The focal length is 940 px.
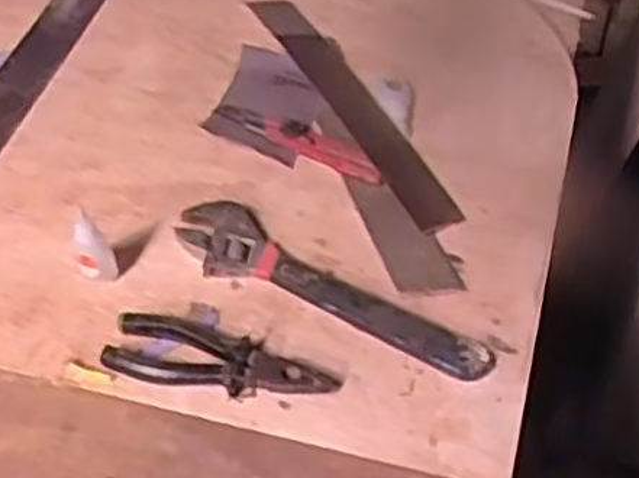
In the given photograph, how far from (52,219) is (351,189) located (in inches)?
10.45

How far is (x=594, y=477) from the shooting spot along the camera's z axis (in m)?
1.663

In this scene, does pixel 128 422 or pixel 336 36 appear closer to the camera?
pixel 128 422

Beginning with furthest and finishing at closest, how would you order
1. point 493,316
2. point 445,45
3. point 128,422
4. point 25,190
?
point 445,45, point 25,190, point 493,316, point 128,422

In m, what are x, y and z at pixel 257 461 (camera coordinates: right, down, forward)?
(-0.045, 0.163, 0.684)

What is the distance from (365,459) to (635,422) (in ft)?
3.674

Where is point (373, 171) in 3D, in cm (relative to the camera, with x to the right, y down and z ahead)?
(5.0, -6.3, 87.8)

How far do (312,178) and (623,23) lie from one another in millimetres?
1274

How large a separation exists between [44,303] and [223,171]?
0.203 metres

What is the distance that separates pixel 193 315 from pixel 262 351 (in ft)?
0.221

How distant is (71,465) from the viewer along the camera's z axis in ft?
2.215

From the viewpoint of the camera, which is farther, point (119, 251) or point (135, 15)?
point (135, 15)

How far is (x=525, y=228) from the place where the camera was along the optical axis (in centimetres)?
84.8

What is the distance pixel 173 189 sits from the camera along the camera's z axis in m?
0.870

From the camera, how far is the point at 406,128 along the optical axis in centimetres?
92.6

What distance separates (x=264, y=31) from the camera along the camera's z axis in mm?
1005

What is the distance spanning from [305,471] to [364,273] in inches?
7.81

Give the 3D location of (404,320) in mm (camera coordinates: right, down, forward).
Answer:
(71, 68, 773)

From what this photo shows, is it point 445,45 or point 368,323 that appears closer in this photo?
point 368,323

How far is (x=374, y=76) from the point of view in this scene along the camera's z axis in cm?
98.4

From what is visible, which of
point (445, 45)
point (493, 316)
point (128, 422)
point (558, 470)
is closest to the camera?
point (128, 422)

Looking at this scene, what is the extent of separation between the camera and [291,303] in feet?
2.556

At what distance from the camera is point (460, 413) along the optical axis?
2.338ft
